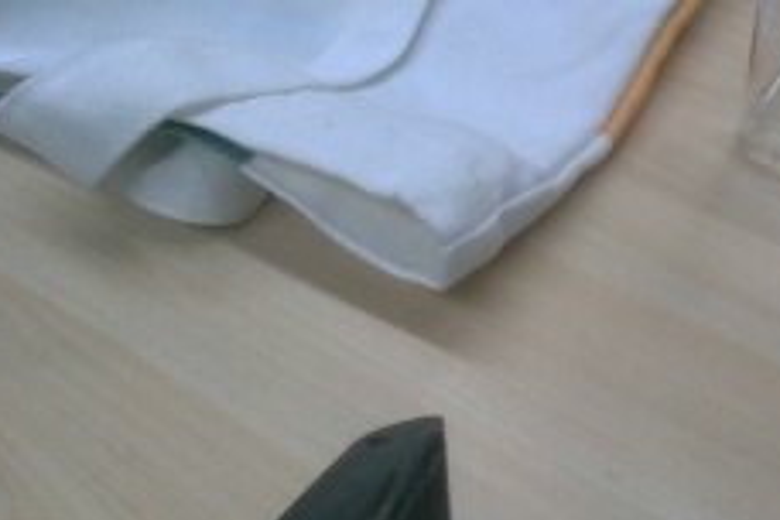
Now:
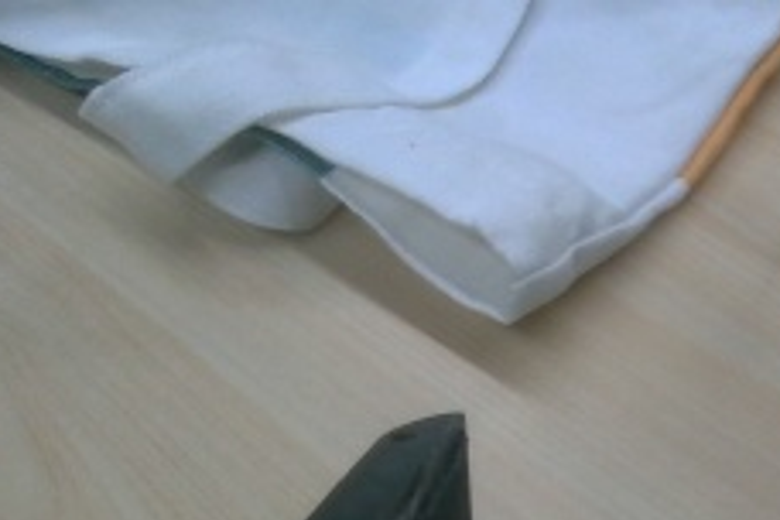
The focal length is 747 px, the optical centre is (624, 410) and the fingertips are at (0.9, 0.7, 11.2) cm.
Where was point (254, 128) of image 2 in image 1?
[168, 122]
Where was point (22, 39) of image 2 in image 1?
out of view
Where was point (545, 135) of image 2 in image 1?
[465, 104]
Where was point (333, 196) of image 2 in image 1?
[257, 184]
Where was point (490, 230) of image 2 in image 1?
[413, 199]
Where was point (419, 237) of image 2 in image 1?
[345, 214]
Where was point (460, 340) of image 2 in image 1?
[397, 312]
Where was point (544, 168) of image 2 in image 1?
[464, 135]
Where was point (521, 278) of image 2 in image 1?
[449, 243]
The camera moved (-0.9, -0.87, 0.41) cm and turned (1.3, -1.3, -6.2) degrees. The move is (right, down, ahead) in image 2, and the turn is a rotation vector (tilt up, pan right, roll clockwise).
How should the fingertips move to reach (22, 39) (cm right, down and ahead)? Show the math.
Same point in image 1: out of view, so can't triangulate
Depth ≈ 23.5 cm
Right of the camera ≈ -19.1 cm
Down from the camera ≈ -11.8 cm
Offset = (right, down, depth) − fingertips = (-19.1, -11.8, 23.5) − (0.9, 0.7, 11.2) = (-20.0, -12.5, 12.3) cm
Would the fingertips close on that exact spot? no
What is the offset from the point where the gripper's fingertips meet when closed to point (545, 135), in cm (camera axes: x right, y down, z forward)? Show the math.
Same point in image 1: (465, 104)
Lens distortion: small
Without the rotation = (465, 104) rotated by (-1.3, 1.3, 6.2) degrees = (517, 111)
Shift in x = 517 − 545 = -28 px
Pixels from centre = 517 − 624 = -107 px
Depth = (focal length × move right − pixels from centre × move ahead) ÷ shift = (747 × (-0.9) − (-107) × 0.41) ÷ (-28) = (-672.3 − (-43.87)) ÷ (-28) = -628.43 ÷ (-28) = 22.4 cm
Right of the camera = (x − centre x) × depth ÷ focal length = (545 − 624) × 22.4 ÷ 747 = -2.4 cm
Down from the camera = (y − centre y) × depth ÷ focal length = (135 − 410) × 22.4 ÷ 747 = -8.2 cm
Offset = (right, down, depth) − fingertips = (-2.4, -8.2, 22.4) − (0.9, 0.7, 11.2) = (-3.3, -8.9, 11.2) cm
Would the fingertips close on that exact spot? no
